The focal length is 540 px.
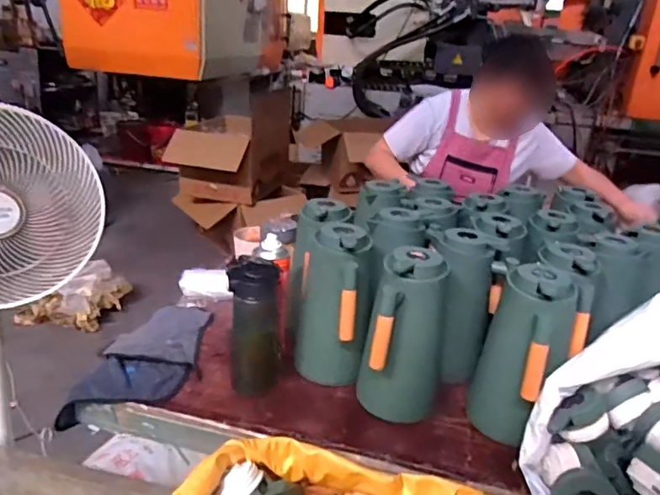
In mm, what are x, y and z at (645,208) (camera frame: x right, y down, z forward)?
(1057, -131, 1818)

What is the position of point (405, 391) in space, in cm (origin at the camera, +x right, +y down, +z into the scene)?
(11.6, 22.2, 83.4)

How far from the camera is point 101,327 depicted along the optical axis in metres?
2.37

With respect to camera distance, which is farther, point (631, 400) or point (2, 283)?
point (2, 283)

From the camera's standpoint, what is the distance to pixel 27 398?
2169 millimetres

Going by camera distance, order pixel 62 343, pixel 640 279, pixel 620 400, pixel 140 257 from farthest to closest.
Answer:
pixel 140 257
pixel 62 343
pixel 640 279
pixel 620 400

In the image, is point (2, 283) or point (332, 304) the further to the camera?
point (2, 283)

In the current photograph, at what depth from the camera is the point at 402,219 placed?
0.99m

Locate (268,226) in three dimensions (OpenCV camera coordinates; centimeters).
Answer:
(-12.2, -4.3, 108.3)

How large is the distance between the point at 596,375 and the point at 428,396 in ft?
0.83

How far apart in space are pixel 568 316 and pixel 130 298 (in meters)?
2.19

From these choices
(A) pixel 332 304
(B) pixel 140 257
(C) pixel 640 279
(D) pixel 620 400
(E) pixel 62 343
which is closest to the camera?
(D) pixel 620 400

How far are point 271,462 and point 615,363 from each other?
1.594ft

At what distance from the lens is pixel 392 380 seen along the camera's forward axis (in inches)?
32.62

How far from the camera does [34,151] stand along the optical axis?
92.8cm

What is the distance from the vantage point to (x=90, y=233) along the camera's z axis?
3.398ft

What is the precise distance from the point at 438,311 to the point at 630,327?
0.26 meters

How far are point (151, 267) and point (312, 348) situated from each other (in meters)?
1.97

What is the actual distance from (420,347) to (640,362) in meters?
0.29

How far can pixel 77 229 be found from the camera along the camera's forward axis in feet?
3.32

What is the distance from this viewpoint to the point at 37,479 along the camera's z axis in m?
0.90

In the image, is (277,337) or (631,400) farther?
(277,337)

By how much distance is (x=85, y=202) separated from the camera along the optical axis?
1.00 m
